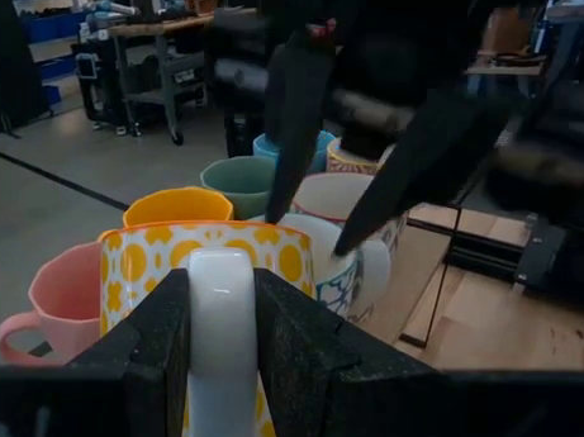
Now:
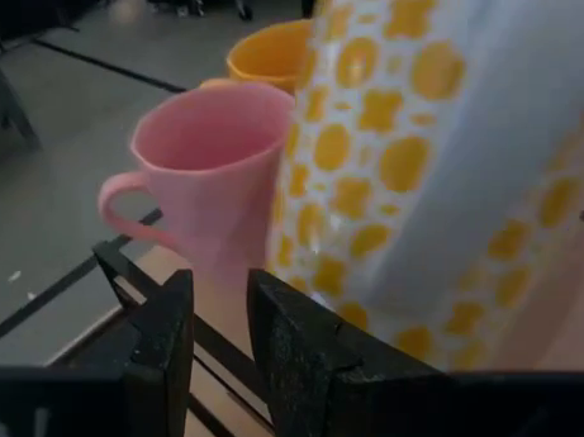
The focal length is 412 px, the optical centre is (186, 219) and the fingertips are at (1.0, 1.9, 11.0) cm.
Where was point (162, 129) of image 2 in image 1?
[55, 280]
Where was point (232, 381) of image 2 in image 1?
out of view
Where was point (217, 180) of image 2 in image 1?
[91, 328]
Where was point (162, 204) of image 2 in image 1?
[50, 343]
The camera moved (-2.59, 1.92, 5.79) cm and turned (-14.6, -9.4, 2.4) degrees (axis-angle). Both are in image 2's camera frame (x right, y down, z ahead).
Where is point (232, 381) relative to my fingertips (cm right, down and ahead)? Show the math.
Same point in image 1: out of view, so can't triangulate
Depth ≈ 18.9 cm
Right of the camera = (x − centre x) × depth / focal length = (232 − 186) × 18.9 / 412 = 2.1 cm
Down from the camera = (y − centre y) × depth / focal length = (381 − 219) × 18.9 / 412 = 7.4 cm
Offset = (right, down, depth) − fingertips = (2.1, 7.4, 18.9) − (1.0, 1.9, 11.0) = (1.1, 5.5, 7.9) cm
Would the fingertips close on that exact spot? no
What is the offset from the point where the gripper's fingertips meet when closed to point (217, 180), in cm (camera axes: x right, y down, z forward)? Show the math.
Same point in image 1: (91, 328)
Lens distortion: small
With the camera's turn undone = (91, 328) rotated by (14.6, 9.4, -2.4) degrees = (165, 221)
Disparity in x = 165 − 217 = -52 px
Pixels from centre = 165 − 186 = -21 px
Depth = (focal length × move right − pixels from centre × move ahead) / disparity = (412 × (-2.59) − (-21) × 5.79) / (-52) = (-1067.08 − (-121.59)) / (-52) = -945.49 / (-52) = 18.2 cm
Right of the camera = (x − centre x) × depth / focal length = (217 − 186) × 18.2 / 412 = 1.4 cm
Down from the camera = (y − centre y) × depth / focal length = (180 − 219) × 18.2 / 412 = -1.7 cm
Offset = (right, down, depth) − fingertips = (1.4, -1.7, 18.2) − (1.0, 1.9, 11.0) = (0.4, -3.6, 7.2) cm
Would the fingertips close on that exact spot? no
